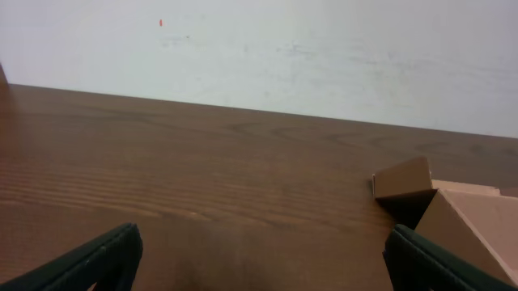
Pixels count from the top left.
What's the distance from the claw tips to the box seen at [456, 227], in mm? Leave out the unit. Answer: 212
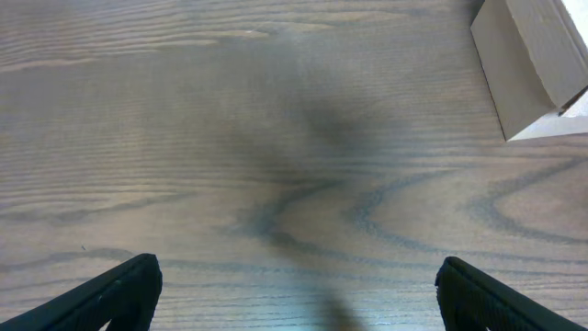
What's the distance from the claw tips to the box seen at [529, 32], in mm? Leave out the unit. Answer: 259
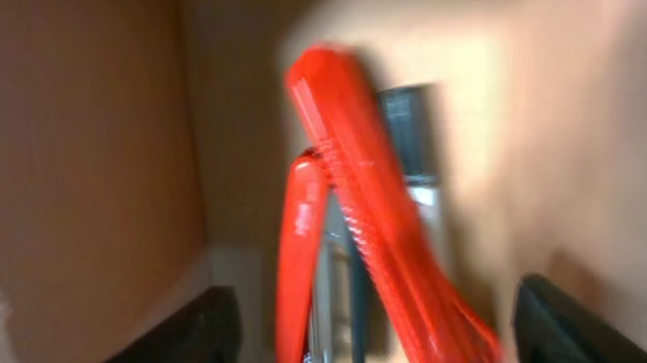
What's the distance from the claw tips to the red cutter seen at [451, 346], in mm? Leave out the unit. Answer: 90
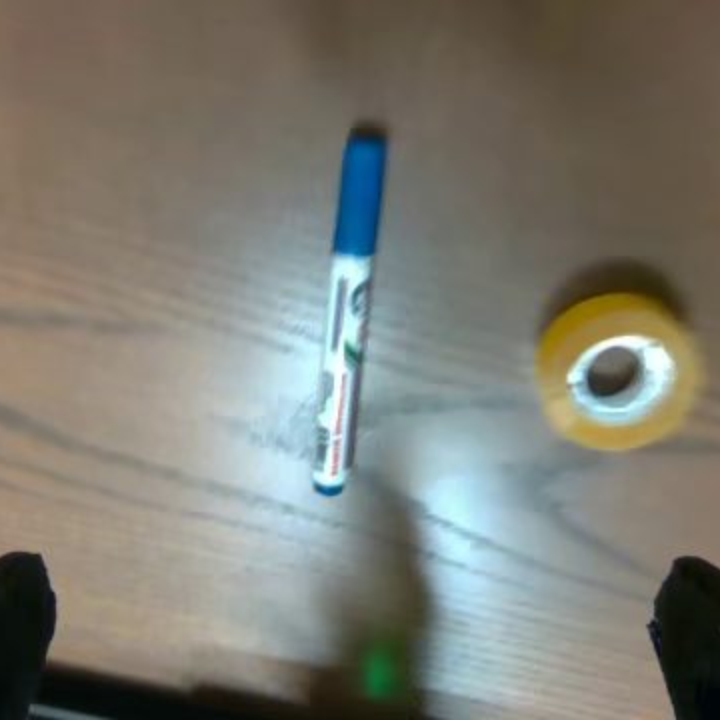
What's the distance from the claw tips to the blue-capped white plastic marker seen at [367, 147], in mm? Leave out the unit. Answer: 165
